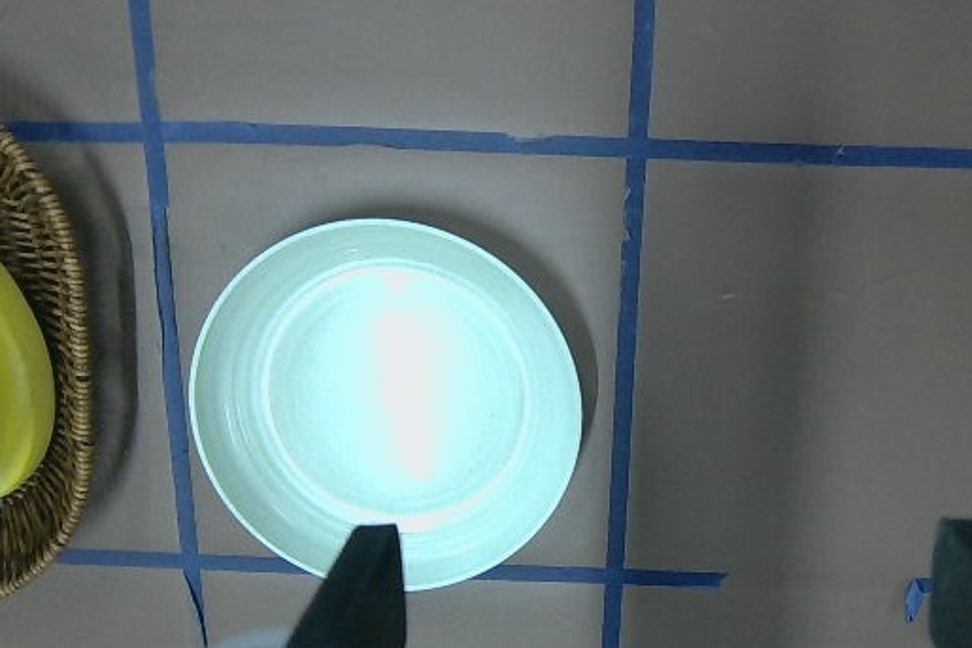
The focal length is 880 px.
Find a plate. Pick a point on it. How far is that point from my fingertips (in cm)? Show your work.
Where the fingertips would meet: at (665, 547), depth ~ 15.9 cm
Plate: at (384, 378), depth ~ 46.0 cm
Ahead = object depth - fingertip depth = 46.0 - 15.9 = 30.1 cm
Right of the fingertips ~ -12.5 cm
Down from the fingertips ~ -1.4 cm
Straight-line distance = sqrt(ahead**2 + right**2 + down**2) = sqrt(30.1**2 + (-12.5)**2 + (-1.4)**2) = 32.6 cm
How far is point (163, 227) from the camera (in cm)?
44.5
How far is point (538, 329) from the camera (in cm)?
44.1
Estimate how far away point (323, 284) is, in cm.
44.2
